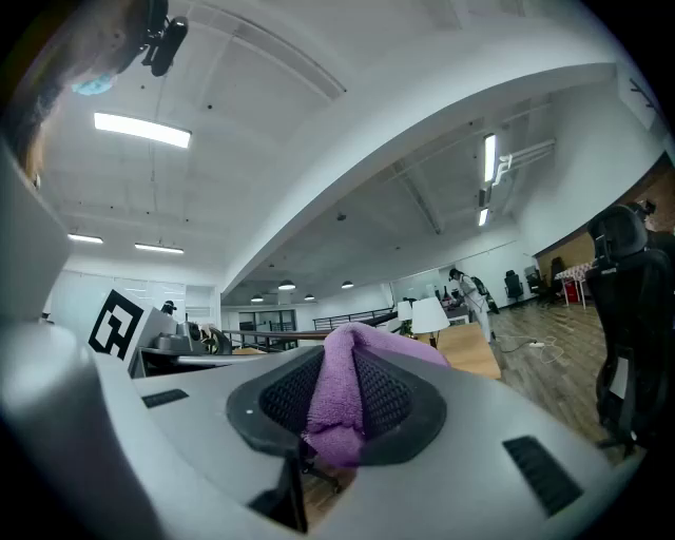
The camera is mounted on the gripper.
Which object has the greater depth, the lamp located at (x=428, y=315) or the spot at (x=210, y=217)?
the spot at (x=210, y=217)
